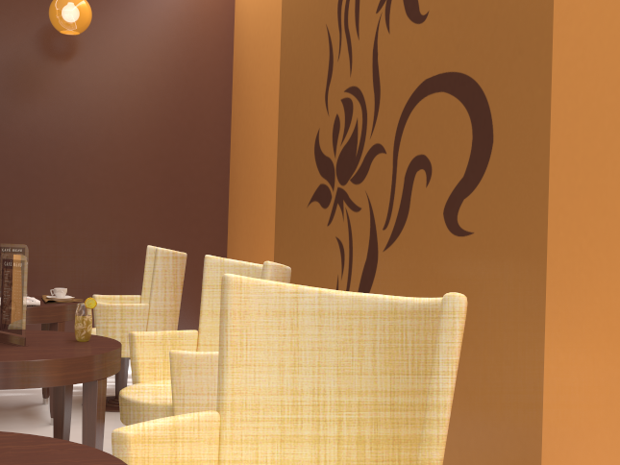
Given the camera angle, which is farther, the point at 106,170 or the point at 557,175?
the point at 106,170

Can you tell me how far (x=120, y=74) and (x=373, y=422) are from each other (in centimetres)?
515

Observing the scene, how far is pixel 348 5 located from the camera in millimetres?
4178

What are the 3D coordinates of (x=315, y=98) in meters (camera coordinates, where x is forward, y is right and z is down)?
(4.65, 0.03, -0.73)

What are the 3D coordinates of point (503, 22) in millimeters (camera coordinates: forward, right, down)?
(2729, 612, -667)

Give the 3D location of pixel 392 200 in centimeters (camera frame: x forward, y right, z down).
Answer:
(356, 34, -13)

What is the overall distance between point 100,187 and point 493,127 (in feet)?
14.4

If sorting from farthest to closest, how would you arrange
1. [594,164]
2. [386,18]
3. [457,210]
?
[386,18], [457,210], [594,164]

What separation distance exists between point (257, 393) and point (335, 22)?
2679mm

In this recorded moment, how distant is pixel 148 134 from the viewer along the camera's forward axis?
6676mm

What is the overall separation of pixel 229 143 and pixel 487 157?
4.28 m

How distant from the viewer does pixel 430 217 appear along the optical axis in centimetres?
321

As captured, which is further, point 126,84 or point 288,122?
point 126,84

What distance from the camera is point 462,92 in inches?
117

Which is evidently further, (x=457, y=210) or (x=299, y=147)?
(x=299, y=147)

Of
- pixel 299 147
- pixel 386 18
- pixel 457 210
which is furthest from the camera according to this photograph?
pixel 299 147

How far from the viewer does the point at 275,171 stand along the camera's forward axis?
545 centimetres

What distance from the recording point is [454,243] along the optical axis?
3.01 meters

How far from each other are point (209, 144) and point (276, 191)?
1596 millimetres

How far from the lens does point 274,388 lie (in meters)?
2.14

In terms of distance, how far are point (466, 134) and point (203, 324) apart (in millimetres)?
1537

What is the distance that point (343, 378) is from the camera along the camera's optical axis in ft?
6.86

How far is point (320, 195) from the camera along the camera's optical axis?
4518 mm
